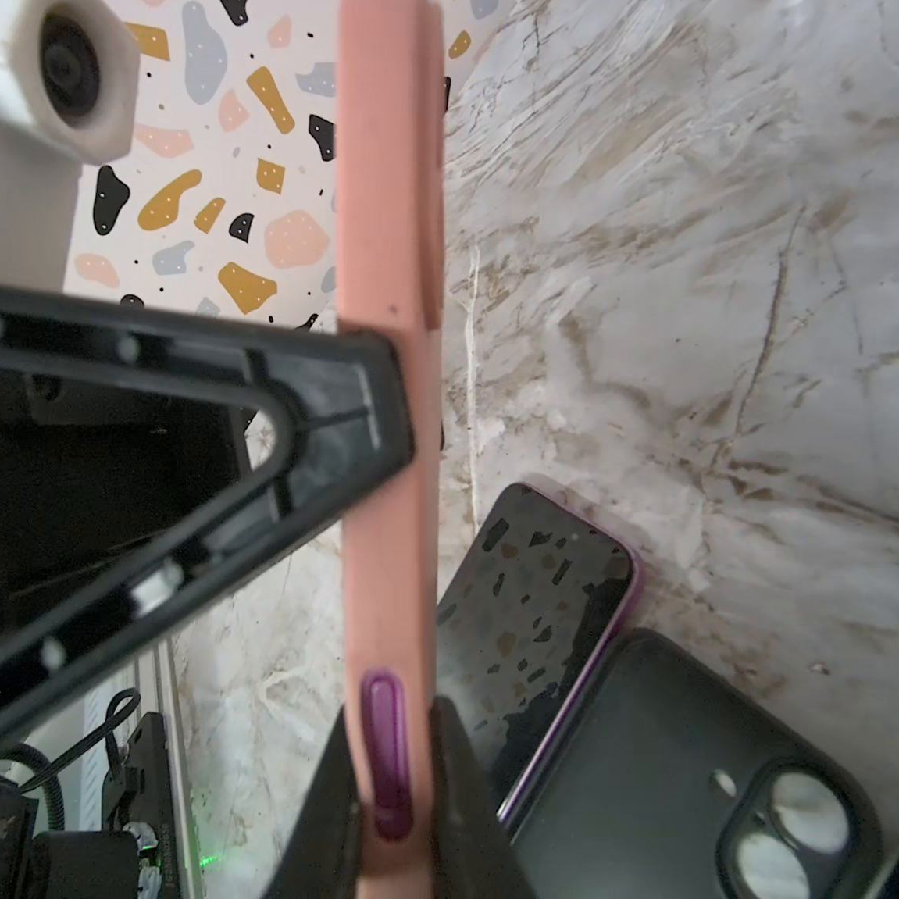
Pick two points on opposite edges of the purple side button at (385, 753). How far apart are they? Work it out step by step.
True size ≈ 2.2 cm
Edge pixels: (380, 669), (392, 840)
Apparent size = √((392 - 380)² + (840 - 669)²) = 171 px
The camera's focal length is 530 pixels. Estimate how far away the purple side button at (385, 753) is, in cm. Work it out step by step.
Distance from the camera = focal length · true size / apparent size = 530 · 2.2 / 171 = 6.8 cm
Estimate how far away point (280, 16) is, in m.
0.440
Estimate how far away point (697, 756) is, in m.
0.152
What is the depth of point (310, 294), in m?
0.537
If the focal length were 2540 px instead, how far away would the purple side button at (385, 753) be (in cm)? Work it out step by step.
Distance from the camera = focal length · true size / apparent size = 2540 · 2.2 / 171 = 32.7 cm
